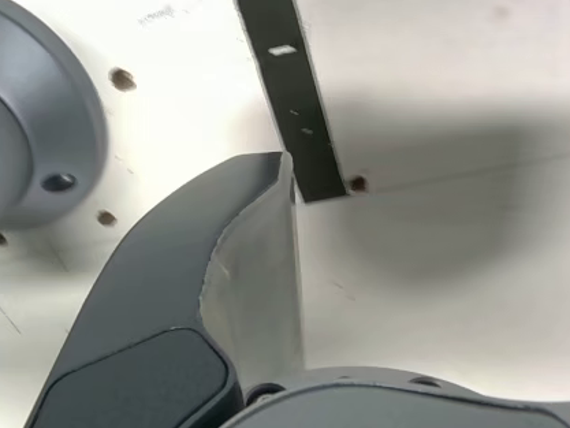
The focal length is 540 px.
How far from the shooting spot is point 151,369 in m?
0.071

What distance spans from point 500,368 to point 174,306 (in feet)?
0.851

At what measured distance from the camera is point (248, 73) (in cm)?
19.9

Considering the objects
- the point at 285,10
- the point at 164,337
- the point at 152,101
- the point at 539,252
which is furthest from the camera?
the point at 539,252

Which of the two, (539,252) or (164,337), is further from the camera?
(539,252)

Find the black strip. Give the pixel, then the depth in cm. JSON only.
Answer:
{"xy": [283, 51], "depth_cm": 19.4}

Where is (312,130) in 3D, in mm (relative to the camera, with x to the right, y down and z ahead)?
(11, -33, 212)

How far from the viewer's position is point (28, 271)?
0.268 m

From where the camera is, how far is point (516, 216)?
9.10 inches

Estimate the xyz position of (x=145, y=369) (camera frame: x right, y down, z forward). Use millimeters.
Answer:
(-18, 21, 71)

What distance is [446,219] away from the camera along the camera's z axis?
0.767 feet

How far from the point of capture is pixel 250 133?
214 mm

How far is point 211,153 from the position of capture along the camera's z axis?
0.726 ft

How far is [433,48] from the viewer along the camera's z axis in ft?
0.623

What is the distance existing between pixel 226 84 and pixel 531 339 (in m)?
0.202

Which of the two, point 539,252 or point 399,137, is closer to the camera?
point 399,137

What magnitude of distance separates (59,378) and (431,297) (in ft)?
0.711

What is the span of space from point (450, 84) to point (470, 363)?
163mm
